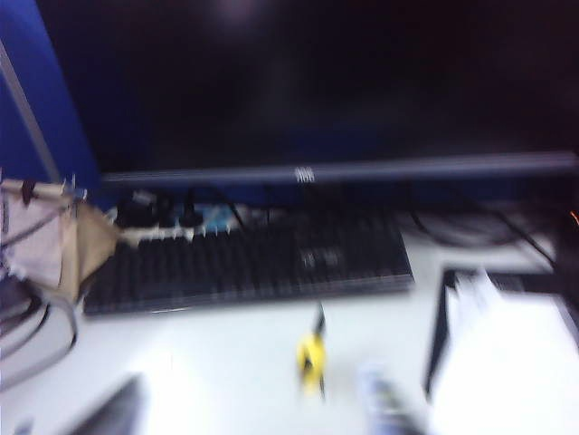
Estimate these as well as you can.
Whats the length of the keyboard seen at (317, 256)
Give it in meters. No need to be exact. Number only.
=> 0.42
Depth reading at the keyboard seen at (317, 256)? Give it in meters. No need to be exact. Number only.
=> 0.53
